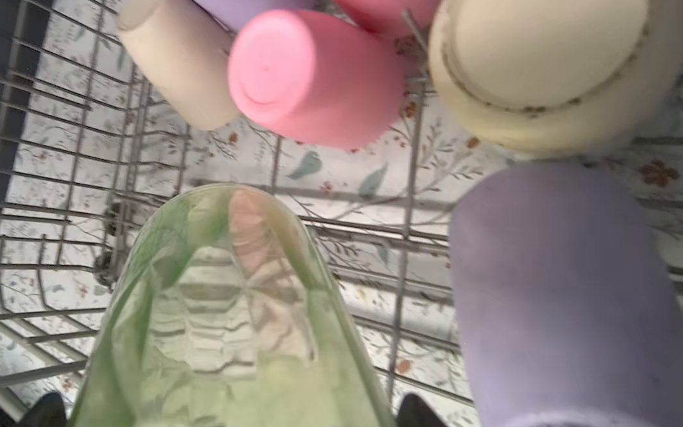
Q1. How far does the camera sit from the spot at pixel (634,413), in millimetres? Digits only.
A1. 146

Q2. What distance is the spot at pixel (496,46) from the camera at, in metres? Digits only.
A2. 0.188

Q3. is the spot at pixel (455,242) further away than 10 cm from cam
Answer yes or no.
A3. yes

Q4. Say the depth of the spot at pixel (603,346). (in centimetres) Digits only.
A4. 15.6

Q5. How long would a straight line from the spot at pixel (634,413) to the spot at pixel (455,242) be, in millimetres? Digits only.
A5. 88

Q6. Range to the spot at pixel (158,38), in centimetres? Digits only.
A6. 27.8

